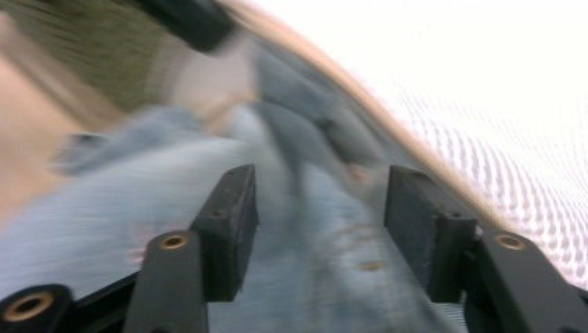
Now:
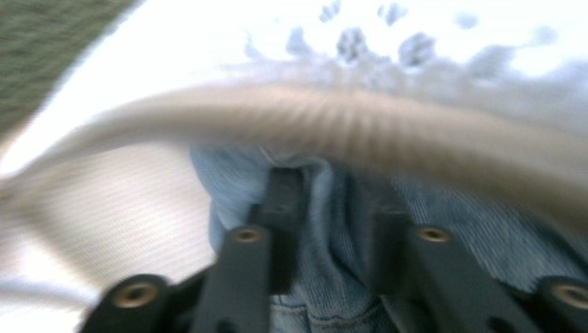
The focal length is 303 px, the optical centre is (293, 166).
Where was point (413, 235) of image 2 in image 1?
on the gripper
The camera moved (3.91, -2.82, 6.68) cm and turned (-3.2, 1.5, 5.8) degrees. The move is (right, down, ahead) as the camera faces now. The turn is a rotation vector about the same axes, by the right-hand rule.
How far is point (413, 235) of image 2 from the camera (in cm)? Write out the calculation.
In image 1: it moves with the camera, so can't triangulate
Estimated depth: about 7.0 cm
